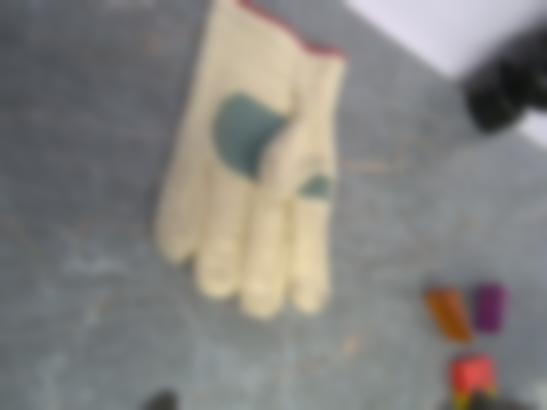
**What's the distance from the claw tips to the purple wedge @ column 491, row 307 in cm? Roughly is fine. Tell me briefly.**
The purple wedge @ column 491, row 307 is 35cm away.

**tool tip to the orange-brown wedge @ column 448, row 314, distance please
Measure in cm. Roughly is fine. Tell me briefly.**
Approximately 27cm.

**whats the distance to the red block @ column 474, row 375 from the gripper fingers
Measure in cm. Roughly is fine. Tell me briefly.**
approx 31cm

